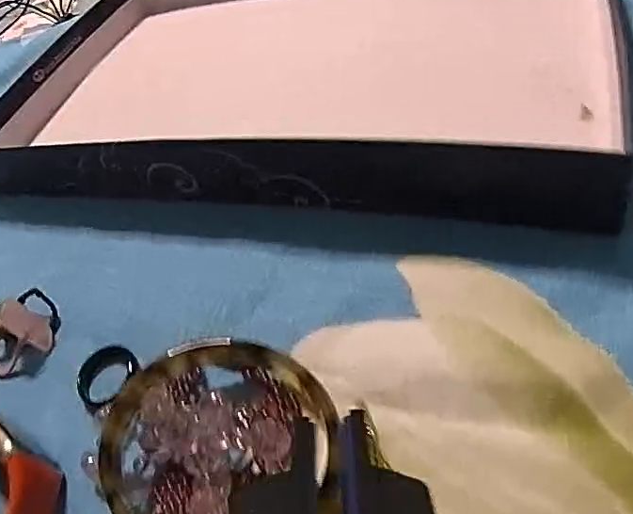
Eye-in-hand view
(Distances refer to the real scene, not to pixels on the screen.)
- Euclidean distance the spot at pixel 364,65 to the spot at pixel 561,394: 17.2 cm
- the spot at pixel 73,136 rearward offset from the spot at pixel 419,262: 11.0 cm
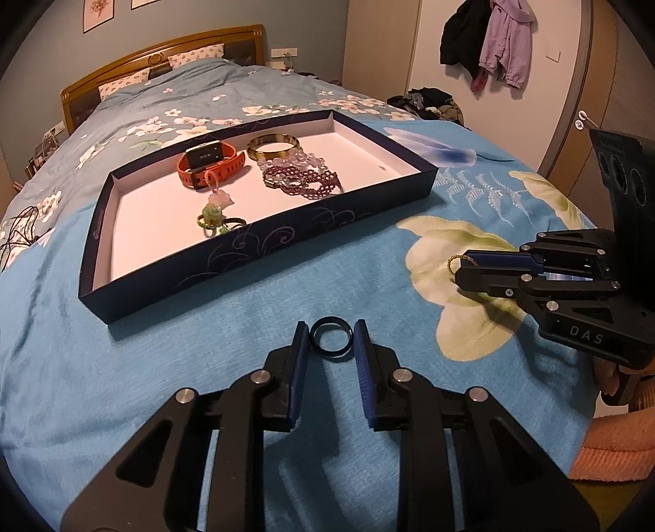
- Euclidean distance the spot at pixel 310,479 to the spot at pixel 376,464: 3.1 cm
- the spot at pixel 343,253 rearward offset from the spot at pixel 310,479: 8.8 cm
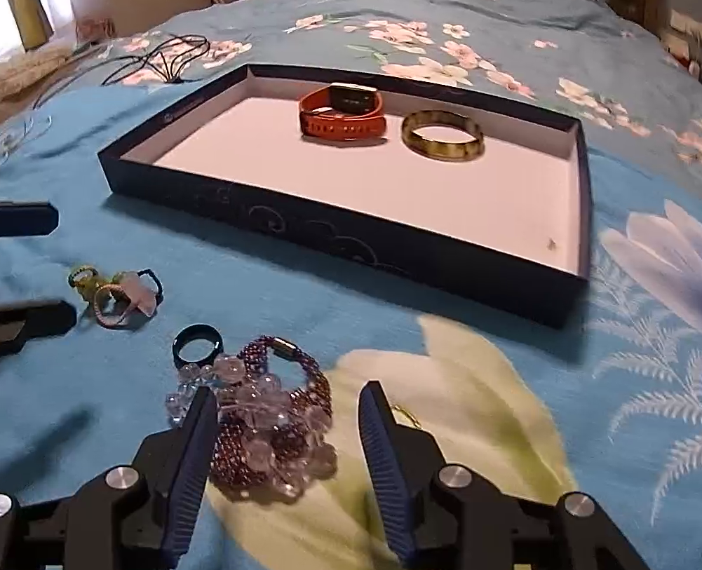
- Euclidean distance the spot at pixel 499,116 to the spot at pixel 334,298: 21.1 cm
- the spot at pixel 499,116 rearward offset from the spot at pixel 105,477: 23.1 cm
